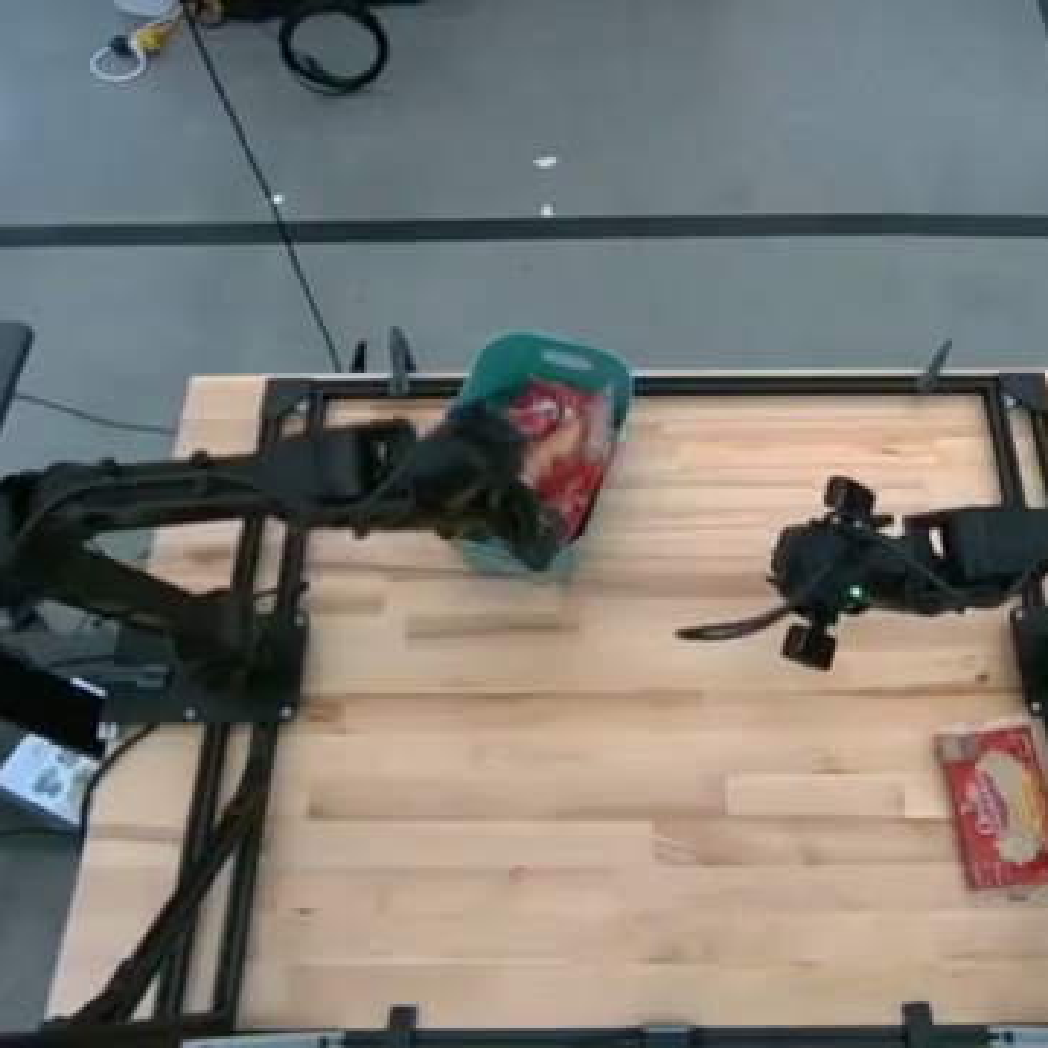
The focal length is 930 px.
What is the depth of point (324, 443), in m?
0.71
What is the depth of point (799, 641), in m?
0.86
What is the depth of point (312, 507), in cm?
69.3
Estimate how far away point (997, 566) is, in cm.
72.9
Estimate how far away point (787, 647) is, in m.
0.87
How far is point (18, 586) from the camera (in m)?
0.68
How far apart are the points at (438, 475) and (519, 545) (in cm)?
12.5
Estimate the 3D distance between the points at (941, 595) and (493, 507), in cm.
39.0
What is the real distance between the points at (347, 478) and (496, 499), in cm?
16.0
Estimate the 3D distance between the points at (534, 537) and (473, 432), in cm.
13.0
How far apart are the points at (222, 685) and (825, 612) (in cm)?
61.0
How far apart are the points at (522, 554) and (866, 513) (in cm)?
33.3
